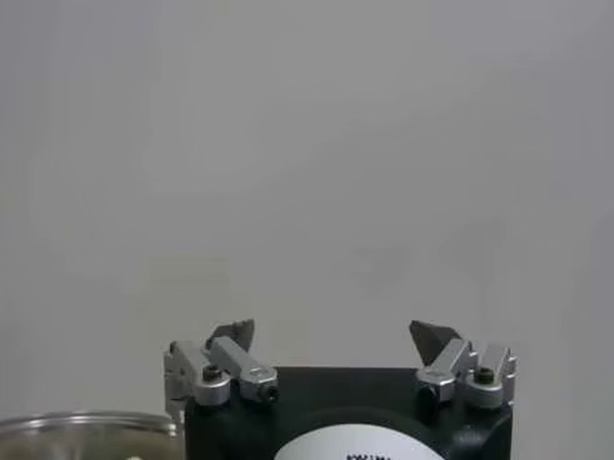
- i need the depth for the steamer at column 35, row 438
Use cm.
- roughly 40.5 centimetres
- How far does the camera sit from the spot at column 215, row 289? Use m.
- roughly 0.643 metres
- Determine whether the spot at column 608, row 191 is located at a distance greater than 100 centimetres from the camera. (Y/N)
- N
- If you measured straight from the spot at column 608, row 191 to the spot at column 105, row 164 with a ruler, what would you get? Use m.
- roughly 0.787 metres
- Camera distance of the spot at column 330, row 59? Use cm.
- roughly 63.0 centimetres
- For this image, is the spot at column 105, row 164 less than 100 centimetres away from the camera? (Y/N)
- Y
